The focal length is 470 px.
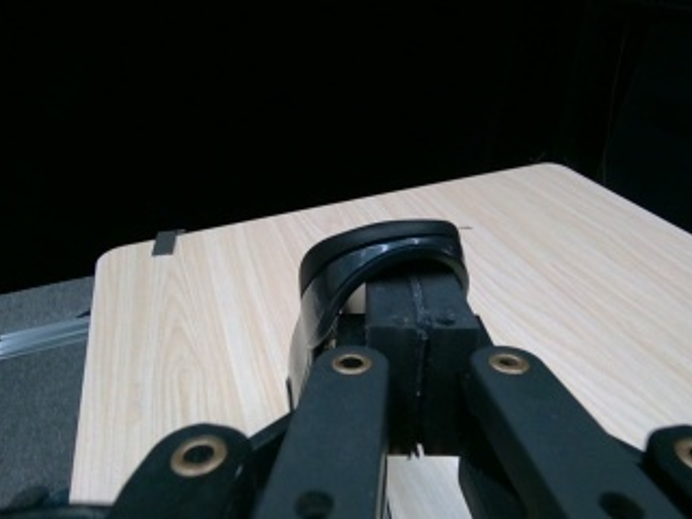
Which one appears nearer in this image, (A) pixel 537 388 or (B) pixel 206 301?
(A) pixel 537 388

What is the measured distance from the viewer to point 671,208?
1.359 meters

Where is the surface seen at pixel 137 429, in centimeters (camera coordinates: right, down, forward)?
(-13.9, 11.4, 31.7)

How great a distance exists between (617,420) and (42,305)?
1.493m

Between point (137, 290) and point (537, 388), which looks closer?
point (537, 388)

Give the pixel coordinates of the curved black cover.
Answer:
(381, 251)

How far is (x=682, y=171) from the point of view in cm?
130.5

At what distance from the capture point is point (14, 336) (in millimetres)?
1264

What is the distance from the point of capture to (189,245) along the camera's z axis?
0.501 m

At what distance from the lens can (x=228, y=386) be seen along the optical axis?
34.4cm

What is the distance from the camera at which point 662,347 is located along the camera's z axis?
358 millimetres

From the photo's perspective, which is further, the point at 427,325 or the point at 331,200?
the point at 331,200

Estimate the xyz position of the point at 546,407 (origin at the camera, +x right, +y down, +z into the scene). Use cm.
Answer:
(2.6, 2.0, 6.1)

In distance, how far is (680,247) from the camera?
468 mm

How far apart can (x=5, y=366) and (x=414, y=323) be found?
4.716ft

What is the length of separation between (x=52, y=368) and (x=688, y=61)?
180.8 centimetres

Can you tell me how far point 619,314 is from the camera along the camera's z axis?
1.280ft

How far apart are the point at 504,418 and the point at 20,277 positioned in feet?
4.668
